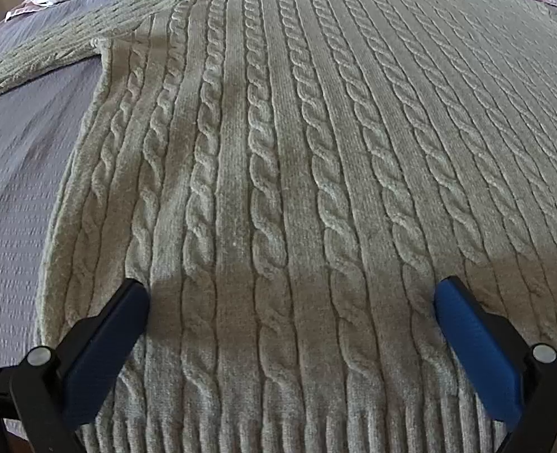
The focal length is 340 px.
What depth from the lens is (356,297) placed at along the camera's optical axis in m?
0.118

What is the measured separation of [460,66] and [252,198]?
172 millimetres

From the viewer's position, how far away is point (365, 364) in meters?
0.105

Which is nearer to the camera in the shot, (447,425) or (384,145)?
(447,425)

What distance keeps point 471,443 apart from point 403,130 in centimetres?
14.3

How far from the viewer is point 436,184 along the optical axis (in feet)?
0.463

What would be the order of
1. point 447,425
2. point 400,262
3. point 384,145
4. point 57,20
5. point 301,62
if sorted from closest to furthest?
point 447,425, point 400,262, point 384,145, point 301,62, point 57,20

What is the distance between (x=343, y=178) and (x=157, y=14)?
0.219 m

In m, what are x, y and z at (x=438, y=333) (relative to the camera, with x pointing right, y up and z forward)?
(0.056, -0.039, 0.108)

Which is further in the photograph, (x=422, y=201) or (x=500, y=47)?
(x=500, y=47)

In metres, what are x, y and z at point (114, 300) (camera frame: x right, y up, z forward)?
(-0.051, -0.024, 0.098)

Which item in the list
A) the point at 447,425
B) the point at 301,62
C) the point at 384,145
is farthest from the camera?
the point at 301,62

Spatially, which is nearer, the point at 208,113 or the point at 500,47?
the point at 208,113

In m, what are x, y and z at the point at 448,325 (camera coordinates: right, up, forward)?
(0.056, -0.034, 0.101)

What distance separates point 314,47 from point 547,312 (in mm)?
200

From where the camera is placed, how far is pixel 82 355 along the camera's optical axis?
0.239 feet

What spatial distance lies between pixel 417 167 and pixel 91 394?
0.152 metres

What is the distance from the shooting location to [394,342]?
0.356 ft

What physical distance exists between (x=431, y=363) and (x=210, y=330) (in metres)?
0.076

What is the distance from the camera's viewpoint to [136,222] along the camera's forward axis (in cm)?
13.3

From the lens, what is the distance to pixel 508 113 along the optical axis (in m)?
0.167

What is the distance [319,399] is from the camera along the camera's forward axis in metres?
0.100

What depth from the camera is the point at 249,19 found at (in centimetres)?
22.3
